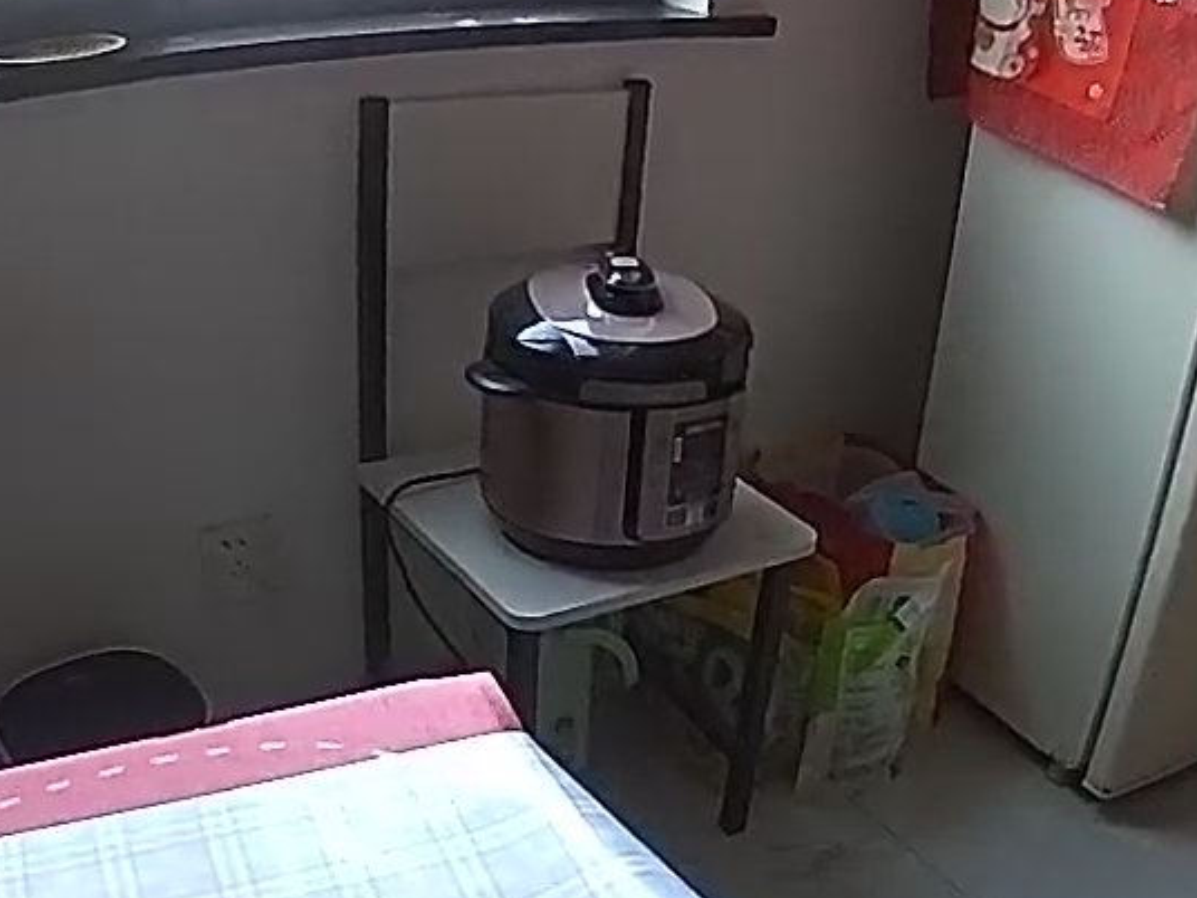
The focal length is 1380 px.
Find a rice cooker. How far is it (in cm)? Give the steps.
Position in the image: (610, 376)
Endpoints: (589, 565), (622, 249)
Apparent size = sqrt((622 - 589)^2 + (565 - 249)^2) = 318 px
Actual size ≈ 32.5 cm
Distance = focal length * actual size / apparent size = 1380 * 32.5 / 318 = 141.0 cm
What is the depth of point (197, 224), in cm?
135.9
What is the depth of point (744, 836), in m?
1.75
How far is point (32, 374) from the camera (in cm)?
132.4
